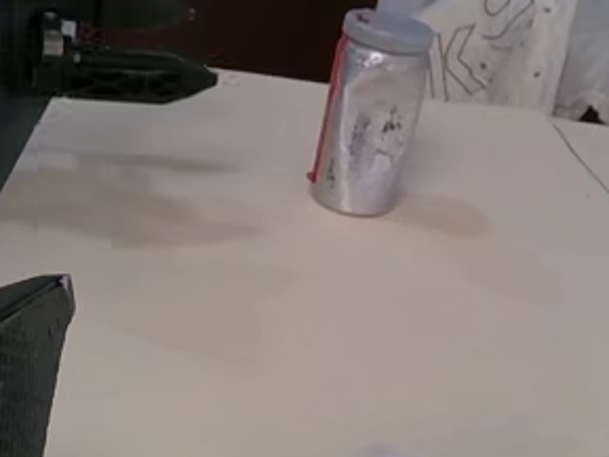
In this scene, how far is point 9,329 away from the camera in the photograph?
8.2 centimetres

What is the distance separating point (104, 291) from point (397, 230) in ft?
0.590

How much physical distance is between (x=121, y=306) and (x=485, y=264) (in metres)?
0.206

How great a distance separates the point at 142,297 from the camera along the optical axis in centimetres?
37.5

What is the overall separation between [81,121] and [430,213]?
0.747 feet

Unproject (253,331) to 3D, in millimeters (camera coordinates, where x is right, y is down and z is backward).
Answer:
(-22, 45, -370)

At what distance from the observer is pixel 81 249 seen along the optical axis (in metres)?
0.398

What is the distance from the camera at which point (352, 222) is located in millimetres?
481

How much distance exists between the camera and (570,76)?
123.7 centimetres

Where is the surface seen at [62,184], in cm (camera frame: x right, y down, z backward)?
(-13.0, -2.4, -44.9)

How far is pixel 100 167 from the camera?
0.477 m

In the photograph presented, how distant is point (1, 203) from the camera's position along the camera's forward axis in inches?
16.45

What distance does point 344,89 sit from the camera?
1.513 ft

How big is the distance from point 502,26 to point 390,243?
106.6 centimetres

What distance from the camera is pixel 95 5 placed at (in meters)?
0.424

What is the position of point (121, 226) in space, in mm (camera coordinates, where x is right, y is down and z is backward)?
(-93, -1, -424)
